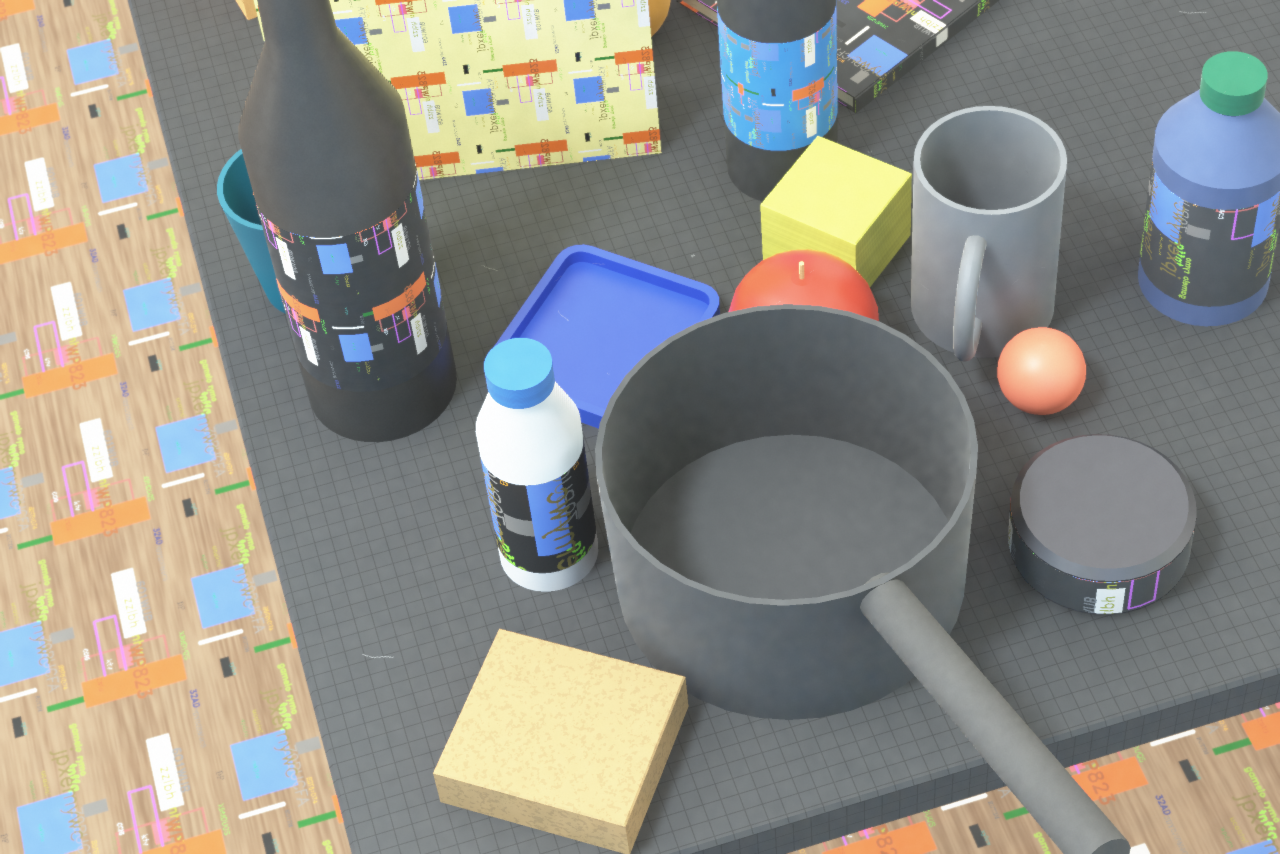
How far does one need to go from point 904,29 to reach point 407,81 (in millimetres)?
286

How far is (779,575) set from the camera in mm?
1191

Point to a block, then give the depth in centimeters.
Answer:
[839, 208], 127.7 centimeters

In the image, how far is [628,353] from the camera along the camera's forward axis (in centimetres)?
128.4

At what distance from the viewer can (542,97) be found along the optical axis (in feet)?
4.381

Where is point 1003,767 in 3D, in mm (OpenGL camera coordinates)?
(143, -134, -997)

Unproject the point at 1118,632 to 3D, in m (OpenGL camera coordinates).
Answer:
(0.220, -0.095, -1.163)

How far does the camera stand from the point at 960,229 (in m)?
1.202

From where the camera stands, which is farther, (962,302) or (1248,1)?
(1248,1)

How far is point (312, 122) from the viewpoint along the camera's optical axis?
3.626 ft

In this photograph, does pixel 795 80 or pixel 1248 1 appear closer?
pixel 795 80

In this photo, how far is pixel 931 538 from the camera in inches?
47.17

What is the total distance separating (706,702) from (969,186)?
1.003 feet

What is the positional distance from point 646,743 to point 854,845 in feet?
3.569

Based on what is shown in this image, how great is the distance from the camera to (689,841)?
1110 mm

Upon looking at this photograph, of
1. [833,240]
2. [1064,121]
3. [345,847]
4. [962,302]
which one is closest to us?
[962,302]

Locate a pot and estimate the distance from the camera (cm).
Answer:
(811, 508), 121.4 cm

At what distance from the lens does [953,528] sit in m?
1.091
